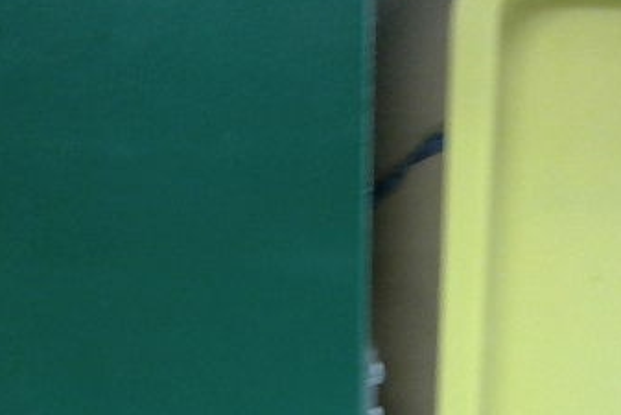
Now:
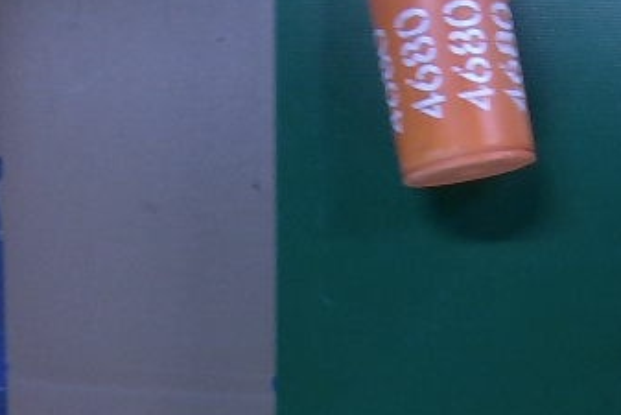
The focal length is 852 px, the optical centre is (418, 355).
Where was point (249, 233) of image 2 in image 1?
out of view
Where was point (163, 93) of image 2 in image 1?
out of view
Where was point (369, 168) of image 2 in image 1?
out of view
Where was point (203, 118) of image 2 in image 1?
out of view
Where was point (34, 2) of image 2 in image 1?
out of view
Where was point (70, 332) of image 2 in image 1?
out of view
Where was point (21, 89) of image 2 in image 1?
out of view
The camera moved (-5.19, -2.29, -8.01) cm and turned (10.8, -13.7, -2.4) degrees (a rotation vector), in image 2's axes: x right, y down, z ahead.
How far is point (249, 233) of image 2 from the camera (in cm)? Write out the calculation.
Match in image 1: out of view, so can't triangulate
Estimated depth ≈ 40.4 cm
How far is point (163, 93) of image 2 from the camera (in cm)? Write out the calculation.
Match in image 1: out of view, so can't triangulate
Estimated depth ≈ 40.0 cm
